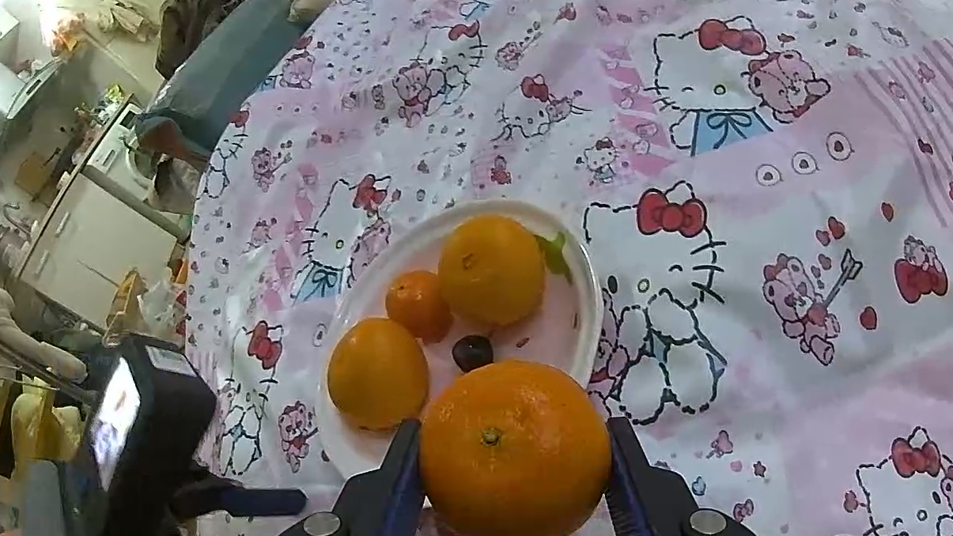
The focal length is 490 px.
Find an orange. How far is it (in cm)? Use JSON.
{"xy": [515, 453], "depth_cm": 9.4}
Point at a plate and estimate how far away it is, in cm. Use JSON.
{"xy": [590, 289], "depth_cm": 24.8}
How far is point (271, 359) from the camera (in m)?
0.36
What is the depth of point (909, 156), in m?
0.18
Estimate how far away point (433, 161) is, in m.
0.38
